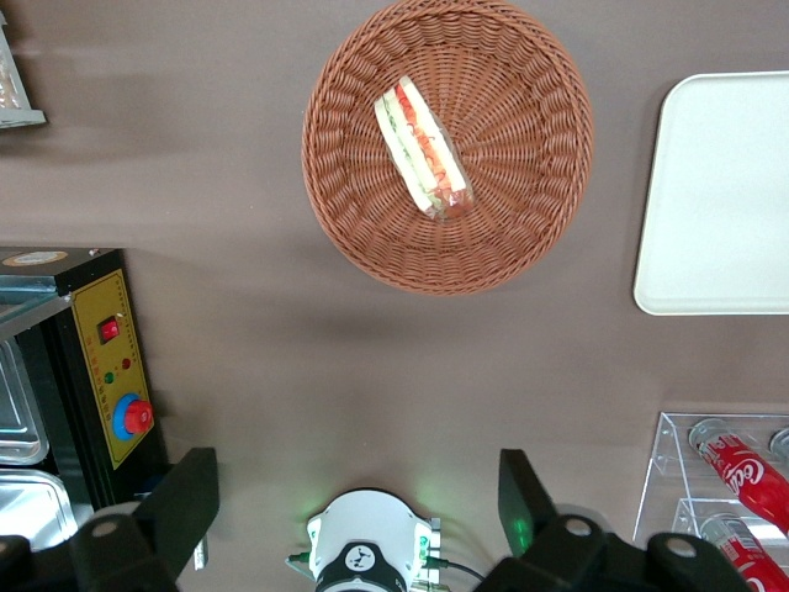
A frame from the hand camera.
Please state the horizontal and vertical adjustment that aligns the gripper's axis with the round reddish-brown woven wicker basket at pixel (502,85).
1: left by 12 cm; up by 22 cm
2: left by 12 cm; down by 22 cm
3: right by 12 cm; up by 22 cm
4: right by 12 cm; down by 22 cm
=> 3: right by 12 cm; up by 22 cm
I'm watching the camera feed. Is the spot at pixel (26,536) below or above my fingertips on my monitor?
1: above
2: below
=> 2: below
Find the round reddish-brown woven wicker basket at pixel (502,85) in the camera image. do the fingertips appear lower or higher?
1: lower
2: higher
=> 1: lower
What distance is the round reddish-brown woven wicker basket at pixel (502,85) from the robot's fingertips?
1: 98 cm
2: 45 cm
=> 2: 45 cm
